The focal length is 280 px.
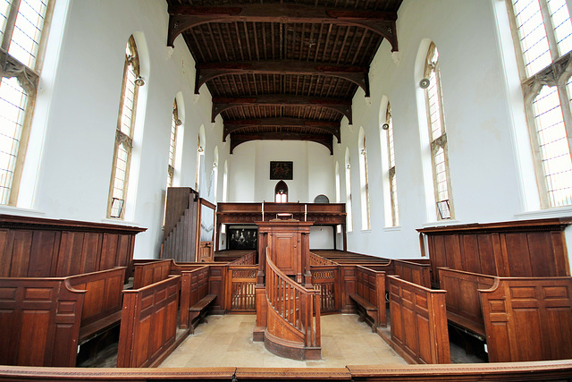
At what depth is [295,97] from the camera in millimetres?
12961

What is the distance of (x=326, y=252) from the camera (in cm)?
1194

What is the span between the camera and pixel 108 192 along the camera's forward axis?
17.2ft

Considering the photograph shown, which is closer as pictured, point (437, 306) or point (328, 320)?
point (437, 306)

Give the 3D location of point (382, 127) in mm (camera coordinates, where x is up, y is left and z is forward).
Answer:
(2062, -3122, 9039)

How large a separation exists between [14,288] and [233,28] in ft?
28.6

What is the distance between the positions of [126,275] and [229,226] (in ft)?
32.9

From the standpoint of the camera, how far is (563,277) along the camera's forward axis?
117 inches

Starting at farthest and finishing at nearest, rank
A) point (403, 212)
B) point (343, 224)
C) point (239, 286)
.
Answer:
1. point (343, 224)
2. point (403, 212)
3. point (239, 286)

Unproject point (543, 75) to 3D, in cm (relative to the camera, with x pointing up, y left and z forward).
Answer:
(148, -330, 356)

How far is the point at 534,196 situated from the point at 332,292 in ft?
11.9

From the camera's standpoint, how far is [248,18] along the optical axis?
7793mm

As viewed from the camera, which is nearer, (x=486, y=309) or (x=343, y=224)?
(x=486, y=309)

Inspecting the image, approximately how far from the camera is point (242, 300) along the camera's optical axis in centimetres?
550

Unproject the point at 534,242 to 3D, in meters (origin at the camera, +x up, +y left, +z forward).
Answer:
(-0.63, -3.03, 3.39)

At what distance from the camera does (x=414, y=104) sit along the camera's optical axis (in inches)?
265

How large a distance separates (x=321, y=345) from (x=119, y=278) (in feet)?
9.89

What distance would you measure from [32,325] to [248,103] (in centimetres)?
1156

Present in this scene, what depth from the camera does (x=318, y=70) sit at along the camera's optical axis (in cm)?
1041

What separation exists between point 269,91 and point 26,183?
10.7m

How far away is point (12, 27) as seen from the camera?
341cm

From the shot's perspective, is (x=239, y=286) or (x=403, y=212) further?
(x=403, y=212)

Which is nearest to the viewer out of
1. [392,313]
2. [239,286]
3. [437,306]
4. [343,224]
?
[437,306]
